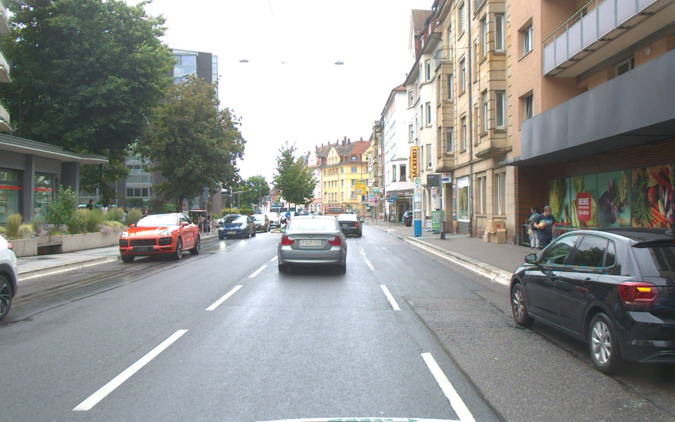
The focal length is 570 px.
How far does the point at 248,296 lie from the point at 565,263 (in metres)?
5.59

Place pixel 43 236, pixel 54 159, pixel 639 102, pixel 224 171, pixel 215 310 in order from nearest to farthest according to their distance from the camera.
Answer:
pixel 215 310 < pixel 639 102 < pixel 43 236 < pixel 54 159 < pixel 224 171

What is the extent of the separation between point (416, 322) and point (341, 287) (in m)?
3.50

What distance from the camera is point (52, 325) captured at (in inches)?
321

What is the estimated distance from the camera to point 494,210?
1081 inches

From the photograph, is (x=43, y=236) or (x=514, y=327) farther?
(x=43, y=236)

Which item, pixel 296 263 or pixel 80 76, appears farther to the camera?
pixel 80 76

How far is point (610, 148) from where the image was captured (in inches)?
690

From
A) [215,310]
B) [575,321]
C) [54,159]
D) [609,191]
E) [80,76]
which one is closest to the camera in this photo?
[575,321]

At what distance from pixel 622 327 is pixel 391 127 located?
73.1 m

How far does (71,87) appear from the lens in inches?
1485

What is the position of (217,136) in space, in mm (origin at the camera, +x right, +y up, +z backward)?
(-10214, 5520, -46349)

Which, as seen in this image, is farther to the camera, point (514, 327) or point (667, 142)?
point (667, 142)

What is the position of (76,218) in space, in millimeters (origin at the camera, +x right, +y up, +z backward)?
(-12003, -448, -25541)

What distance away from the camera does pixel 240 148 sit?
46709 mm

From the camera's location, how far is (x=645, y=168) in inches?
624

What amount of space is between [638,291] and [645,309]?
0.19 metres

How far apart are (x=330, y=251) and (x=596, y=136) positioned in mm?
7429

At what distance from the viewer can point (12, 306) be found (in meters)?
8.89

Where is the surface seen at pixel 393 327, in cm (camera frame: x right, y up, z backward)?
(67, -153, -759)

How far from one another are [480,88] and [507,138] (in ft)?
10.4

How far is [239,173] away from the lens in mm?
54450

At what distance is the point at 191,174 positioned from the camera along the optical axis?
1775 inches
